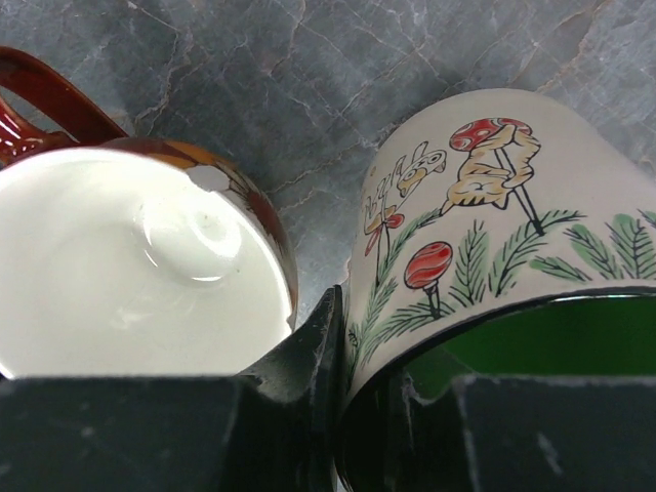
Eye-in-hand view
From the viewpoint of this photo, the spot at [552, 456] is 0.029 metres away.
The picture puts the spot at [18, 364] at a depth of 0.168 metres.
Depth comparison of the spot at [214, 354] and the spot at [12, 67]: the farther is the spot at [214, 354].
The camera is separated from the spot at [470, 155] by 0.113 metres.
The distance between the lens and the spot at [380, 357] is 0.082 metres.
The distance from the camera to the spot at [507, 24] is 0.187 metres.
The distance separating the spot at [18, 364] and the spot at [552, 456] is roughly 0.189 metres.
